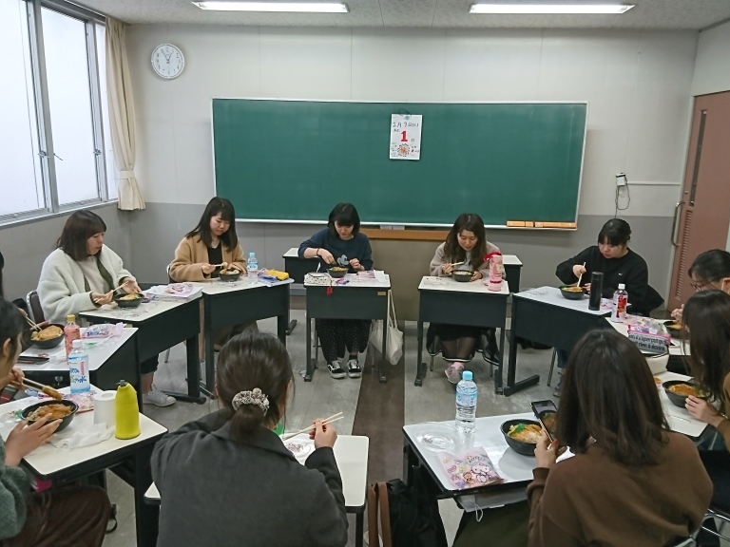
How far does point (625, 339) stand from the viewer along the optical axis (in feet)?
4.70

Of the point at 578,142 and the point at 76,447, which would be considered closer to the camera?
the point at 76,447

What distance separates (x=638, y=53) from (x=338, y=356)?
4169 millimetres

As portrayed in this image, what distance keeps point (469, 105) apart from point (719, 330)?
4207mm

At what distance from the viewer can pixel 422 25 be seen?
555 cm

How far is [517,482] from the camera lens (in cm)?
175

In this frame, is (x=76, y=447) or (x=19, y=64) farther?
(x=19, y=64)

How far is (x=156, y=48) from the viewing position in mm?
5860

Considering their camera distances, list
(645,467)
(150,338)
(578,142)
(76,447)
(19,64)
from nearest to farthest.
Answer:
(645,467), (76,447), (150,338), (19,64), (578,142)

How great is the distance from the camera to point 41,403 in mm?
2029

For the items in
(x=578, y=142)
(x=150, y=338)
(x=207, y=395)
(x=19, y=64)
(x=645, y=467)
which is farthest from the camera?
(x=578, y=142)

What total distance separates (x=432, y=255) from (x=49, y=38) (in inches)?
151

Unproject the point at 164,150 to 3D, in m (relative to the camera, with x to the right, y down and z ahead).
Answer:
(-2.14, -1.31, 6.09)

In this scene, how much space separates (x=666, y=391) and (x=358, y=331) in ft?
7.76

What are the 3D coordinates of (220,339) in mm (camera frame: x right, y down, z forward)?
(-1017, 466, 4026)

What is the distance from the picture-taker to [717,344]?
1.88m

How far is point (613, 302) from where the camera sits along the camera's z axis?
12.0ft

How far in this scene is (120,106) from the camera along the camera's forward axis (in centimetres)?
573

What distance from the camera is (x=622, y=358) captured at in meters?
1.37

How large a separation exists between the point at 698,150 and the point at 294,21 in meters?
4.06

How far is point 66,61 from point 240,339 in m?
4.99

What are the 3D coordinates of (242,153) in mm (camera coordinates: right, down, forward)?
(-1262, -1242, 5888)

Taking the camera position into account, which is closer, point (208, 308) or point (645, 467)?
point (645, 467)
